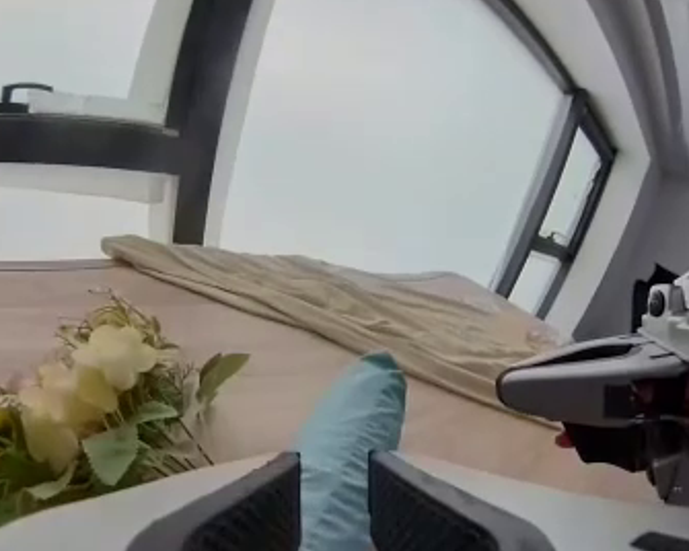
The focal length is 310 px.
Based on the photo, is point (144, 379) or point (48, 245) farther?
point (48, 245)

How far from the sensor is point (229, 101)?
0.70m

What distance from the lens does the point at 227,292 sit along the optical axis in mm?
394

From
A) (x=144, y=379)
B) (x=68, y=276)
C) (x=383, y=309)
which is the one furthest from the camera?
(x=383, y=309)

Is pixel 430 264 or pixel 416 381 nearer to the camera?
pixel 416 381

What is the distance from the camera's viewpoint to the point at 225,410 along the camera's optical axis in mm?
226

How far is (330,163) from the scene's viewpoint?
0.93 m

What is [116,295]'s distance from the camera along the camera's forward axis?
12.69 inches

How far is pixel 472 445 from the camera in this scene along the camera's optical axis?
0.27m

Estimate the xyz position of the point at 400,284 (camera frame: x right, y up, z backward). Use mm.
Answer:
(113, -18, -627)

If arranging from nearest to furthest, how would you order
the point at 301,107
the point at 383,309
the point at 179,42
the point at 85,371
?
the point at 85,371
the point at 383,309
the point at 179,42
the point at 301,107

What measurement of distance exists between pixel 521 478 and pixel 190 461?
0.940 ft

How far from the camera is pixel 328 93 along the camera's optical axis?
830 millimetres

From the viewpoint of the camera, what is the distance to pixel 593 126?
1.54 meters

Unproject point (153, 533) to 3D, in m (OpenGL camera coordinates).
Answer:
(-0.041, -0.054, -0.046)

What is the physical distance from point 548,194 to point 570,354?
1.76m

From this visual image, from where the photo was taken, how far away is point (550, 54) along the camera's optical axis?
113.8 centimetres

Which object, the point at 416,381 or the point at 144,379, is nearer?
the point at 144,379

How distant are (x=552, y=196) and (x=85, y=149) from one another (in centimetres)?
200.2

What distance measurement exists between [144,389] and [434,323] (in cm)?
42.8

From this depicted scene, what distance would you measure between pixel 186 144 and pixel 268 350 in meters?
0.55

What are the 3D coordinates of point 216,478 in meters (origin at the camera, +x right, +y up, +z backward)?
(-0.037, -0.058, -0.075)

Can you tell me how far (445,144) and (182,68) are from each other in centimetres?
93.1
